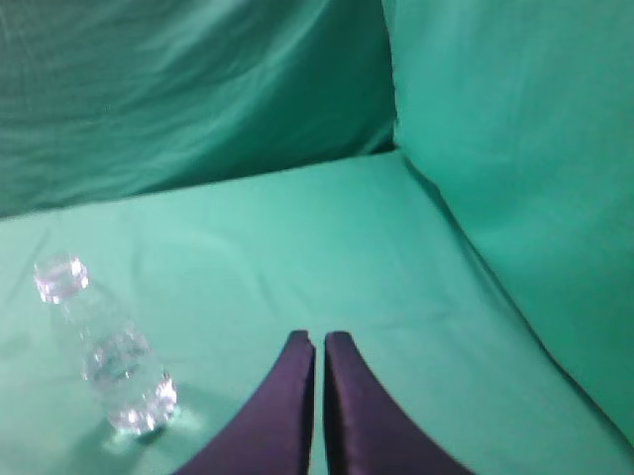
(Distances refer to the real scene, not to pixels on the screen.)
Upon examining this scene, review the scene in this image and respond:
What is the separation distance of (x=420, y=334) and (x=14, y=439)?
1.212ft

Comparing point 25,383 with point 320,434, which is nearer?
point 320,434

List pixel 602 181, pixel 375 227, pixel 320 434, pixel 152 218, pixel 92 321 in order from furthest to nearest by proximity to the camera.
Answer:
pixel 152 218, pixel 375 227, pixel 320 434, pixel 92 321, pixel 602 181

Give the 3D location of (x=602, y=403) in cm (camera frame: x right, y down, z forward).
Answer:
(20.4, 13.2, 35.1)

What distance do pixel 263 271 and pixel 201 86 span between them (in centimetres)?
30.1

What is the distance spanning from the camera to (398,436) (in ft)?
0.24

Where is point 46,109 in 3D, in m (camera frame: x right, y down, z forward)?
(-0.386, -0.157, 0.693)

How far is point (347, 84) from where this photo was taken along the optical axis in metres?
0.71

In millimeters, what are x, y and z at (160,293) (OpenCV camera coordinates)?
(-181, 84, 558)

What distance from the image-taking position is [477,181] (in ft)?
1.51

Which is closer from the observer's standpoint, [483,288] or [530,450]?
[530,450]

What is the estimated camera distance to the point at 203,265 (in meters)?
0.59

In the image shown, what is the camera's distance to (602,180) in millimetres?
288

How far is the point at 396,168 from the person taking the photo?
0.69m

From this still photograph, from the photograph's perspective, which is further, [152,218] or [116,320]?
[152,218]

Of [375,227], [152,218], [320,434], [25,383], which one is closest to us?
[320,434]

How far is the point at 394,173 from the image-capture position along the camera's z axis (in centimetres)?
68.4

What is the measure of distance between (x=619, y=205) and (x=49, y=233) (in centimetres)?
69.4

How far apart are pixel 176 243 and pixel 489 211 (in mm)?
389

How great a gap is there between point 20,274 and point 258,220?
12.07 inches

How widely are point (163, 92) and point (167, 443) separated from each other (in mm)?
478

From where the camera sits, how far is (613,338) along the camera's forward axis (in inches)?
12.45

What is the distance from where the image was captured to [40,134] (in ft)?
2.34
